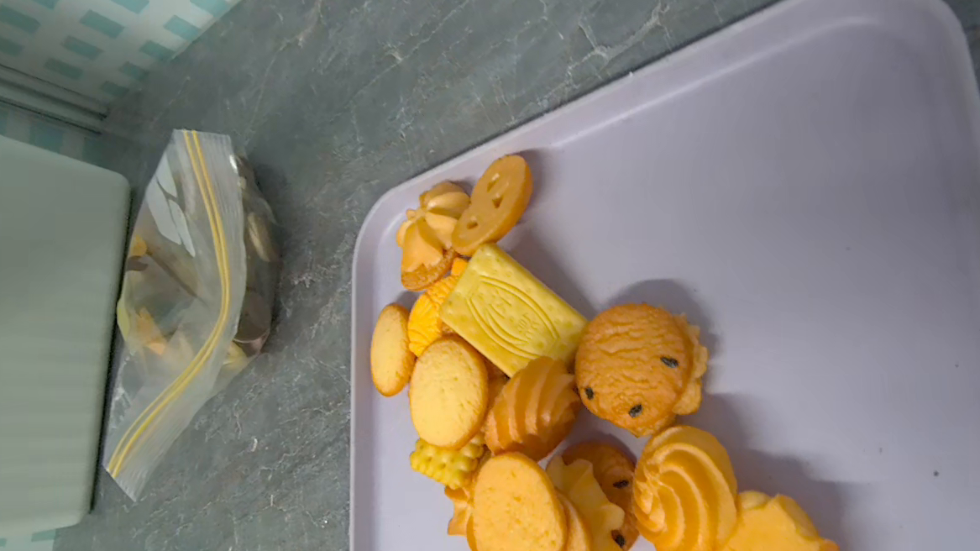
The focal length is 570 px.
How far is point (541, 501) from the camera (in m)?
0.185
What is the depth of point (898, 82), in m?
0.170
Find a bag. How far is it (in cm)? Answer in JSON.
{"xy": [205, 262], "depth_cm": 29.9}
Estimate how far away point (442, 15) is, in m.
0.309
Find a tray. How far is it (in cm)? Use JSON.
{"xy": [770, 188], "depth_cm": 19.1}
